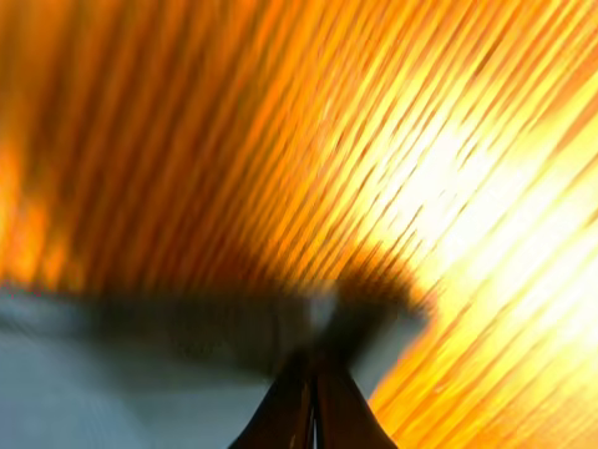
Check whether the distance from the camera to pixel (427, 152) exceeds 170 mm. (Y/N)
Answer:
N.
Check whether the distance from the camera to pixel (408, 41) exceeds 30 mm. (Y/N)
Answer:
Y.
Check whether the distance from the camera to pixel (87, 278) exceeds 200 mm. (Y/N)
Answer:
N.
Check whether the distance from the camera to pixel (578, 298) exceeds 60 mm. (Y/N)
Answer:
Y.
